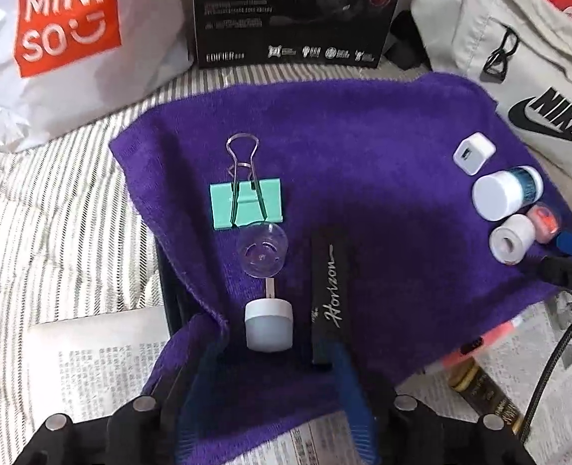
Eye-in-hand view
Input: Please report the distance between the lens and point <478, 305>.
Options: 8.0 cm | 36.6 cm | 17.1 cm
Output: 17.1 cm
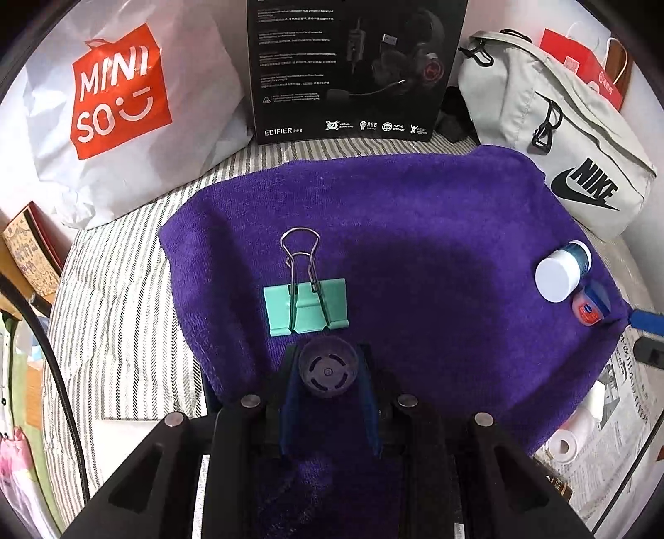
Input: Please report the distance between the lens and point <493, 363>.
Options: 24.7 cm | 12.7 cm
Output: 12.7 cm
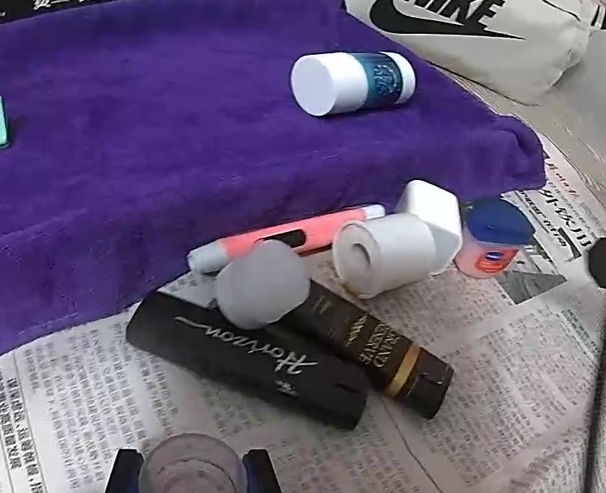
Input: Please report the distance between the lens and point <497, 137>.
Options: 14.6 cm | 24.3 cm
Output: 24.3 cm
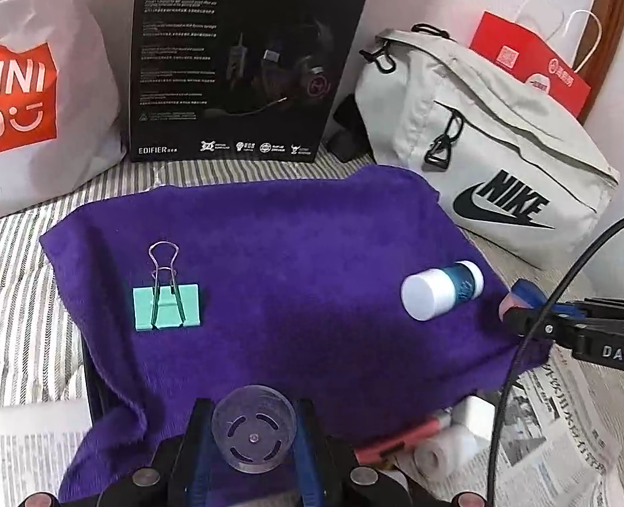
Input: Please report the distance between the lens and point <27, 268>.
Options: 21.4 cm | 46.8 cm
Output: 21.4 cm
